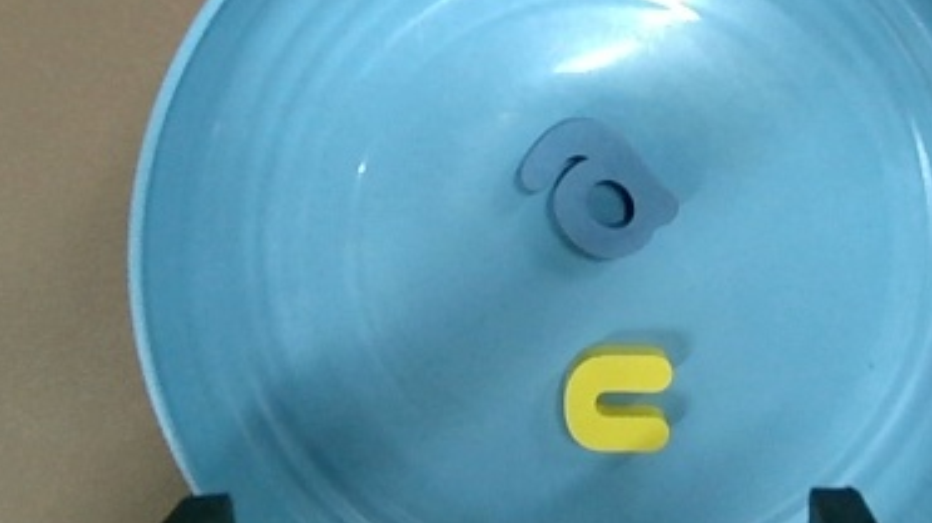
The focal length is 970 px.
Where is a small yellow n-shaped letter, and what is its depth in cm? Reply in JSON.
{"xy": [615, 366], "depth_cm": 21.9}
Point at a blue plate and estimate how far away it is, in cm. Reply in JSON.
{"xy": [369, 311], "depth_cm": 22.1}
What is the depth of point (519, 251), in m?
0.222
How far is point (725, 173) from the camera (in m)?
0.222
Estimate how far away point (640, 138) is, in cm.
22.1
